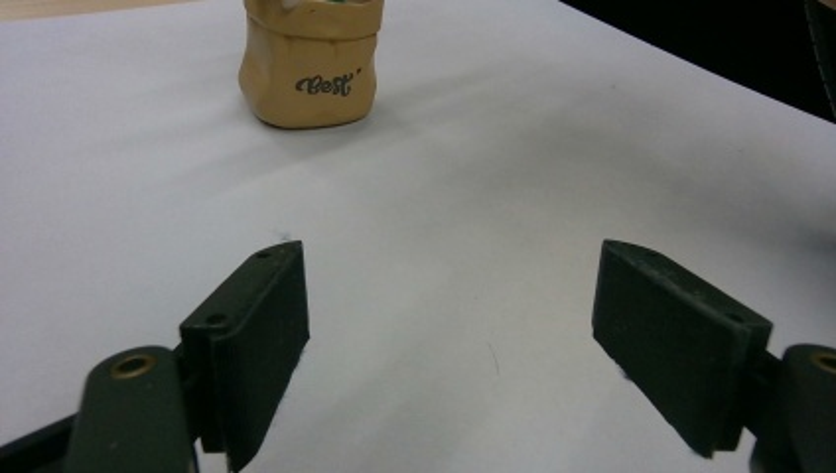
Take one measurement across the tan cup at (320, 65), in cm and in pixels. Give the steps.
Actual size ≈ 7.6 cm
Endpoints: (241, 65), (373, 65)
Apparent size = 373 − 241 = 132 px
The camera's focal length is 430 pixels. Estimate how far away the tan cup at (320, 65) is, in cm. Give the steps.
Distance = focal length × actual size ÷ apparent size = 430 × 7.6 ÷ 132 = 24.8 cm
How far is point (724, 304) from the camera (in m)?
0.071
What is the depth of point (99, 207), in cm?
19.7
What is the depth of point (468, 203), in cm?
24.5
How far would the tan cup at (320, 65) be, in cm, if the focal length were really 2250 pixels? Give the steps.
Distance = focal length × actual size ÷ apparent size = 2250 × 7.6 ÷ 132 = 129.5 cm
